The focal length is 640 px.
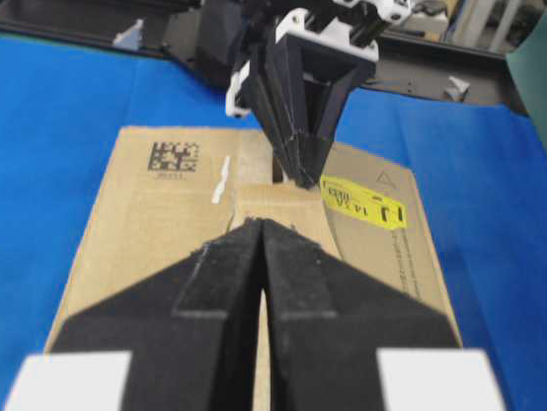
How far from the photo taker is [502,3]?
8.851 feet

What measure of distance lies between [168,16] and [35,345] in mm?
559

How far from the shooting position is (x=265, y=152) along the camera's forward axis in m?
0.422

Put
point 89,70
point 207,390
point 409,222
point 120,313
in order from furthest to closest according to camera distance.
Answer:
1. point 89,70
2. point 409,222
3. point 120,313
4. point 207,390

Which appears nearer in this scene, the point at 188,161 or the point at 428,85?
the point at 188,161

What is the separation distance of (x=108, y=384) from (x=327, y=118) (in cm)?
30.8

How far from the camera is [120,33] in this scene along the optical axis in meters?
0.809

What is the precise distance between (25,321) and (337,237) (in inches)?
8.68

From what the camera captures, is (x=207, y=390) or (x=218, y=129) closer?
(x=207, y=390)

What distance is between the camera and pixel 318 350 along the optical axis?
88 millimetres

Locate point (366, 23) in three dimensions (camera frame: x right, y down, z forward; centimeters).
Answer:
(5.3, -10.3, 36.6)

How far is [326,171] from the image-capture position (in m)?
0.417

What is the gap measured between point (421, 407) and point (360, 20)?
0.321m

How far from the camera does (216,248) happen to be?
134 mm

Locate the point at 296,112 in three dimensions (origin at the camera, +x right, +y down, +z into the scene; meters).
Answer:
(0.013, -0.052, 0.361)

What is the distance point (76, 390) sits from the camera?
7.8 centimetres

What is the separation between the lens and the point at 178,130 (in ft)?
1.432

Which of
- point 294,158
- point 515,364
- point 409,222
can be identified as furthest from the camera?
point 515,364

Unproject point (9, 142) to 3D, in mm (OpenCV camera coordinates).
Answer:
(-239, -57, 580)

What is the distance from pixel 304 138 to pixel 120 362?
0.933 feet

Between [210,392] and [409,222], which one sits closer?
[210,392]

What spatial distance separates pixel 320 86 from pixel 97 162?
0.269 meters

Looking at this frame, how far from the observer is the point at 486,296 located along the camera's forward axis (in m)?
0.526
